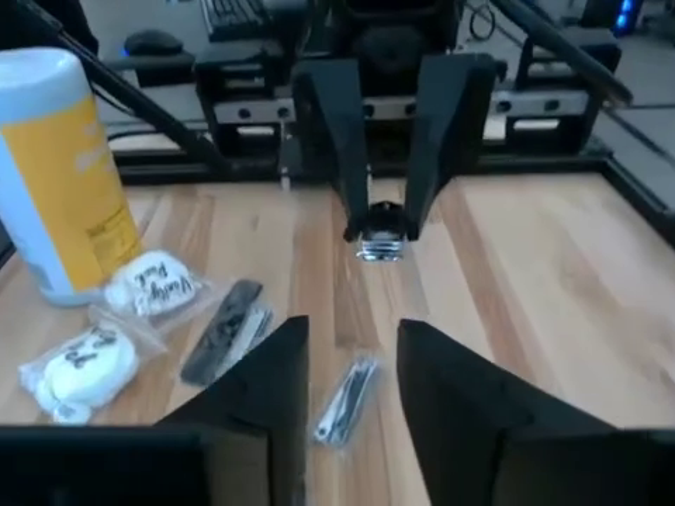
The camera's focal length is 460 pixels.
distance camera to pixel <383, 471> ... 12.3 inches
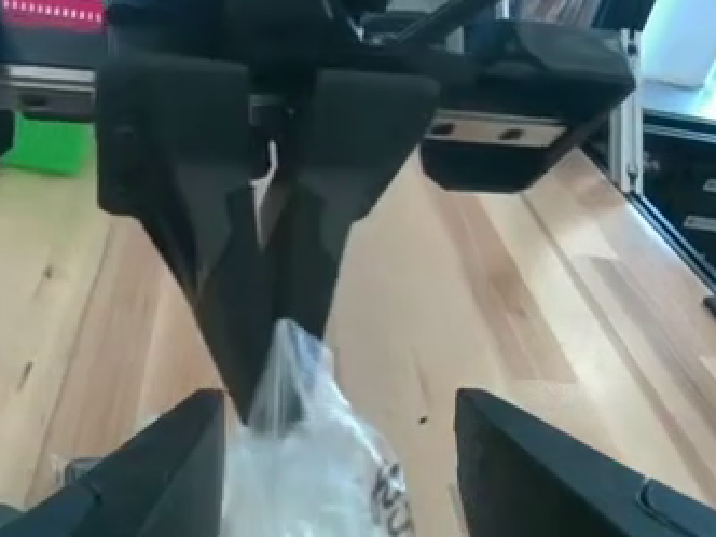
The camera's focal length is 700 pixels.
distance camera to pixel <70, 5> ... 22.6 inches
